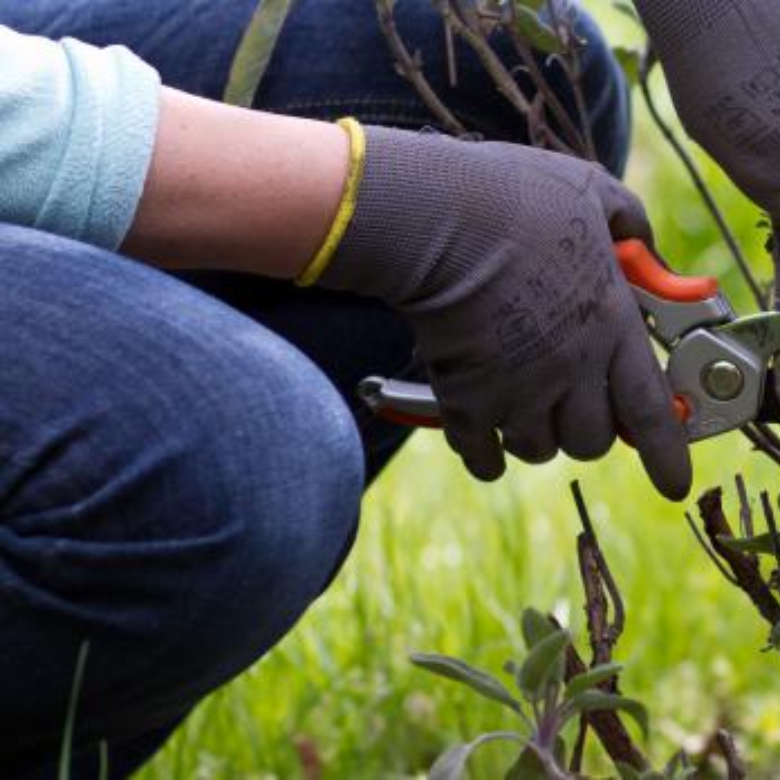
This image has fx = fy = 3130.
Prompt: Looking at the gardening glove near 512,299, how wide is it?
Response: Approximately 11 centimetres.

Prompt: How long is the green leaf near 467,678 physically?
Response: Approximately 4 centimetres.

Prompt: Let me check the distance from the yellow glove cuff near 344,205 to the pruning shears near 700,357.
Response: Approximately 15 centimetres.

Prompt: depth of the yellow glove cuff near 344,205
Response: Approximately 122 centimetres.

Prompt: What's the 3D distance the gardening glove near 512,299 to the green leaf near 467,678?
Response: Approximately 18 centimetres.

